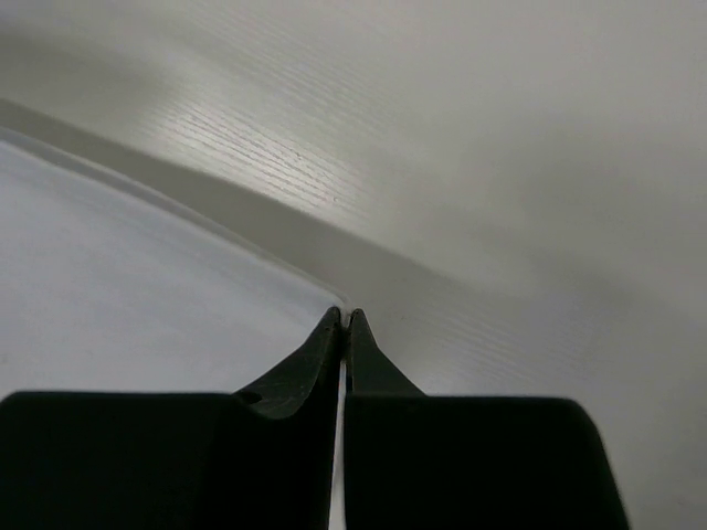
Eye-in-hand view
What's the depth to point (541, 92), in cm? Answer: 20.8 cm.
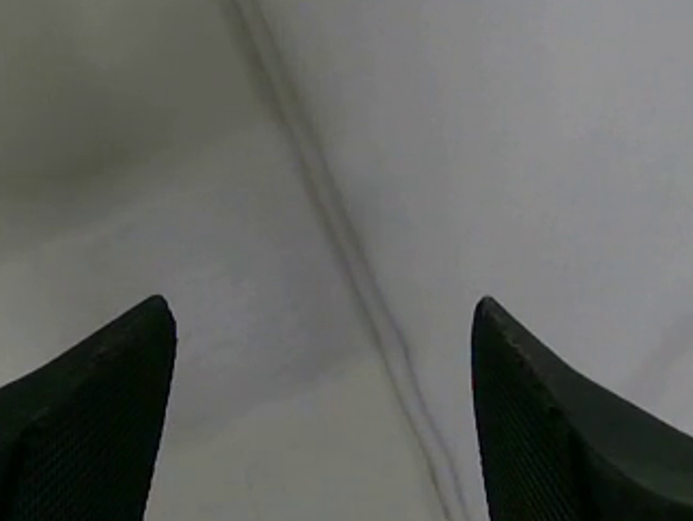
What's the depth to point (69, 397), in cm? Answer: 9.8 cm.
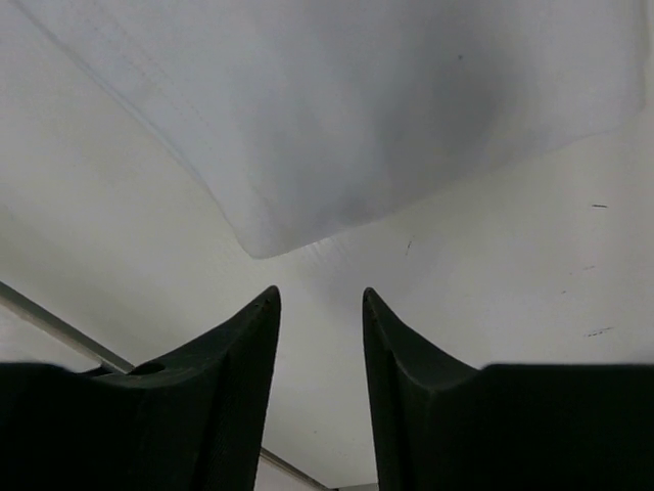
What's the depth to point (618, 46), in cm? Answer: 15.0 cm.
